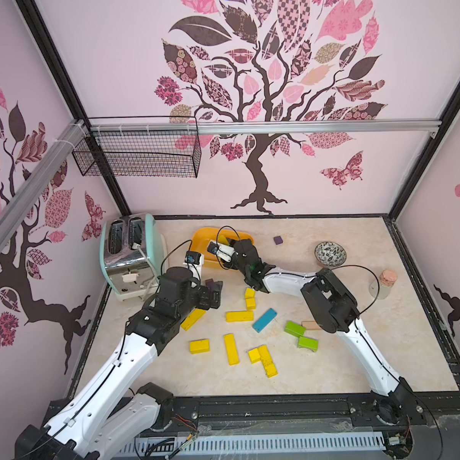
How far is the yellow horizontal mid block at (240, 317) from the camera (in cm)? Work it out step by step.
True span ≈ 9.6 cm
Edges: (225, 317), (254, 317)
Span in pixels = 254 - 225 = 29 px
Focal length ≈ 280 px
Distance = focal length * true span / span in pixels = 280 * 9.6 / 29 = 92.7 cm
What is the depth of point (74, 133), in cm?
84.2
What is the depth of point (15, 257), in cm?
67.1
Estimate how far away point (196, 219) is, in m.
1.227
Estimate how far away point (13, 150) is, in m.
0.662
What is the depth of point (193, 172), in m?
0.880
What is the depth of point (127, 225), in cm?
94.8
